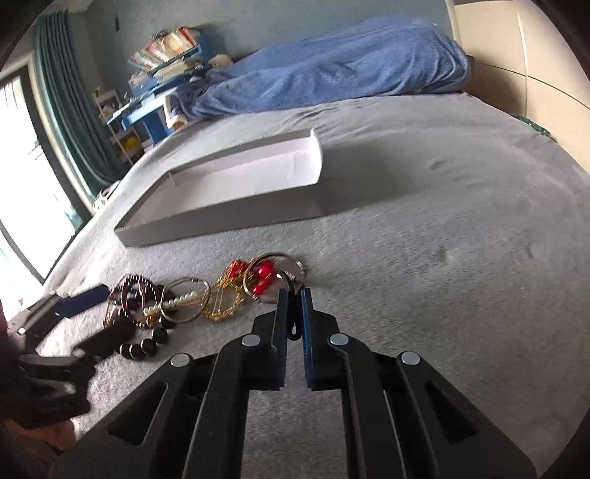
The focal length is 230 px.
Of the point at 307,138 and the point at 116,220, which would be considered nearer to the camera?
the point at 307,138

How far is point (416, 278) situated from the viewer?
14.2 cm

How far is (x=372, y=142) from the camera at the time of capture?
329mm

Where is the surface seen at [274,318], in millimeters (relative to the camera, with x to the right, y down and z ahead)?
(-7, 32, 92)

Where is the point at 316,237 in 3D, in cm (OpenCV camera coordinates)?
(2.2, -0.4, 19.7)

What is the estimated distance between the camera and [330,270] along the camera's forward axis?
6.59 inches

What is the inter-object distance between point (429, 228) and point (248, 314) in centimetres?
16.3

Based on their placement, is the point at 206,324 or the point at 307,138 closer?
the point at 206,324

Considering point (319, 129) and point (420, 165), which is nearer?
point (420, 165)

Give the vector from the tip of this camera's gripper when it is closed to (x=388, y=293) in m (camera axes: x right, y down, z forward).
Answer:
(0.063, -0.002, 0.011)

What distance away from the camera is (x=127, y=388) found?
0.12 metres

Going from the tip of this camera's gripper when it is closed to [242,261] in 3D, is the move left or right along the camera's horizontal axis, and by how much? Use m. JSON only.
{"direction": "left", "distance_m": 0.043}

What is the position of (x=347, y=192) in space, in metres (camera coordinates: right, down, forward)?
(0.059, -0.053, 0.236)

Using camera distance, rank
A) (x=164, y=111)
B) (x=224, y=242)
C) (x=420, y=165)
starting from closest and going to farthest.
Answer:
1. (x=224, y=242)
2. (x=420, y=165)
3. (x=164, y=111)

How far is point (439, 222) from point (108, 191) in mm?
2035

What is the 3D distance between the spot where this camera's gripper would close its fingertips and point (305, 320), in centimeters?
4.1

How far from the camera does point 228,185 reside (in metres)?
0.32

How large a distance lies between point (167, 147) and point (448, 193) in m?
0.83

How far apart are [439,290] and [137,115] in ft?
6.33

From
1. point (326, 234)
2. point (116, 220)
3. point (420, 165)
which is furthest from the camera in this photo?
point (116, 220)

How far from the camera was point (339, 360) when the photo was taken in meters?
0.07

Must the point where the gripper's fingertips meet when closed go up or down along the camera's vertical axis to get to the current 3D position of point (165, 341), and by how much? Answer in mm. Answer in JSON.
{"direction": "down", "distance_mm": 44}

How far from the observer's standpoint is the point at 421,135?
318 millimetres

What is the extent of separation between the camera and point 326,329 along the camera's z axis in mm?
83

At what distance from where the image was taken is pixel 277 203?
204 mm

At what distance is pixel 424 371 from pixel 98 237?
1.766ft

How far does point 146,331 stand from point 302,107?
892mm
